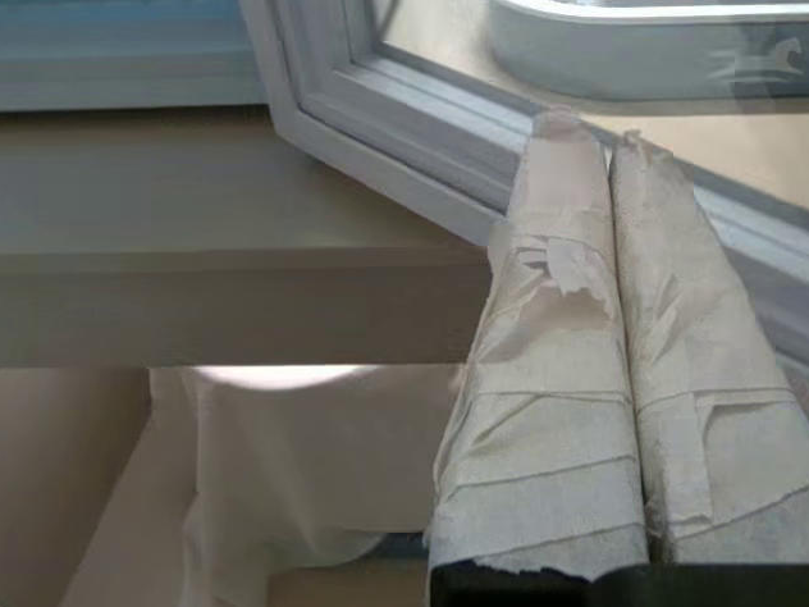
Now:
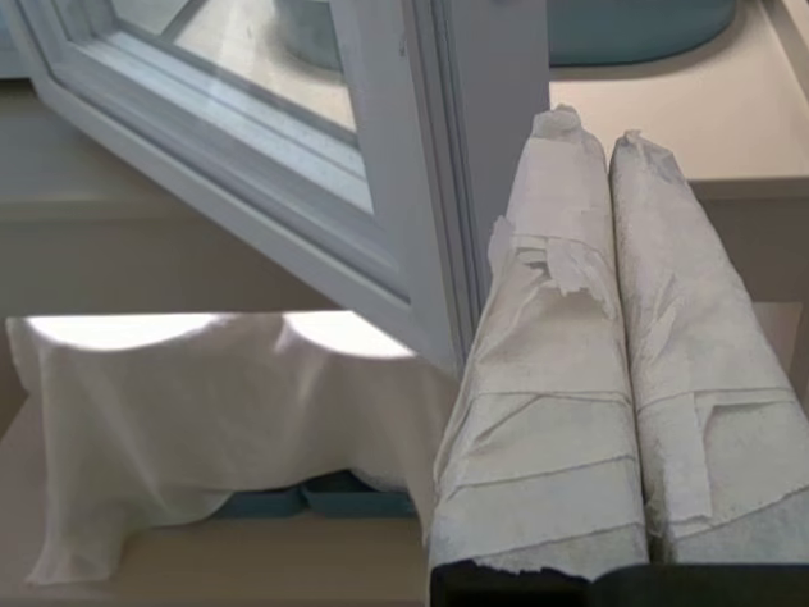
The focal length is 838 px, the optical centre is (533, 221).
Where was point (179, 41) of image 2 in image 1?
[449, 69]
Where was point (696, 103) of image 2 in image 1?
out of view
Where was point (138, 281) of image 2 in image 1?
[382, 329]
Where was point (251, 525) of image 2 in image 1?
[401, 567]
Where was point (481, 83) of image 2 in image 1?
out of view
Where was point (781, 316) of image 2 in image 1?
out of view
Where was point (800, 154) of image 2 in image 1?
out of view
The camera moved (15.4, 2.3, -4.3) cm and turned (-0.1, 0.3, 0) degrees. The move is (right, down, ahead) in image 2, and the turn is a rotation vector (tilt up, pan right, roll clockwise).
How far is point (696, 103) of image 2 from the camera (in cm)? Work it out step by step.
In image 1: out of view, so can't triangulate
Estimated depth ≈ 51.3 cm
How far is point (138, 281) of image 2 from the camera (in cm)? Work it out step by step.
In image 1: (382, 329)
Lens distortion: small
Corrected for the turn = (382, 329) rotated by (0.1, -0.3, 0) degrees = (377, 328)
Shift in x = 377 - 138 = 239 px
Pixels from centre = 377 - 533 = -156 px
Depth = (focal length × move right - pixels from centre × move ahead) / shift = (838 × 15.4 - (-156) × (-4.3)) / 239 = (12905.2 - 670.8) / 239 = 12234.4 / 239 = 51.2 cm
